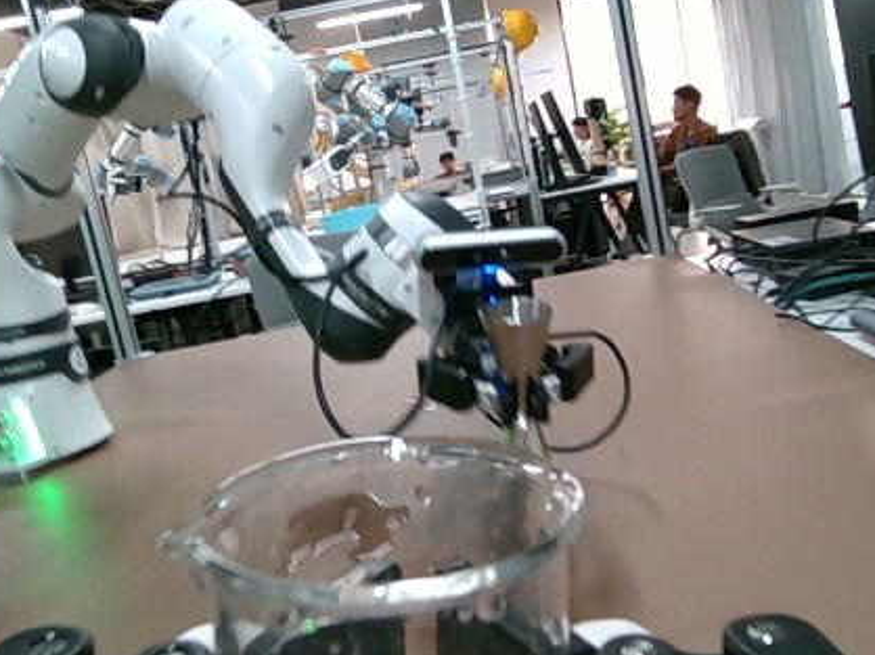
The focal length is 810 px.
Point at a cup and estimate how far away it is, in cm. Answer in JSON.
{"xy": [434, 589], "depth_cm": 9.6}
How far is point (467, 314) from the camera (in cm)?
55.6
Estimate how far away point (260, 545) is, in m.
0.119
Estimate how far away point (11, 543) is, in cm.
81.2
